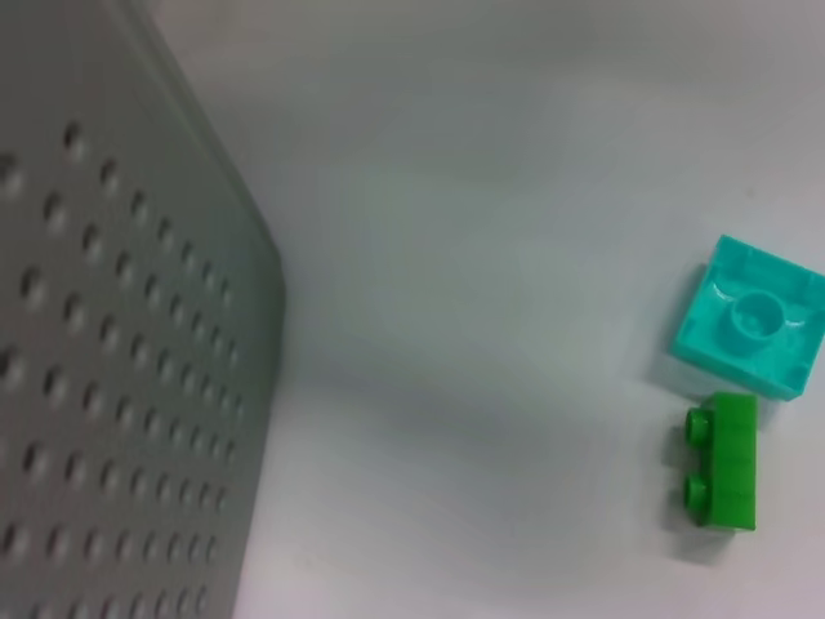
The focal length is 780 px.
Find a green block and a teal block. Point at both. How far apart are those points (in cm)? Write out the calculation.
Green block: pixel (719, 461), depth ≈ 18.4 cm
Teal block: pixel (750, 319), depth ≈ 19.9 cm
Offset across the image ≈ 3.6 cm
Depth offset = 19.9 − 18.4 = 1.5 cm
Straight-line distance = √(offset across the image² + depth offset²) = √(3.6² + 1.5²) = 3.9 cm
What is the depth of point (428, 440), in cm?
20.7
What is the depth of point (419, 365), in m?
0.21
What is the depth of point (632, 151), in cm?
22.5
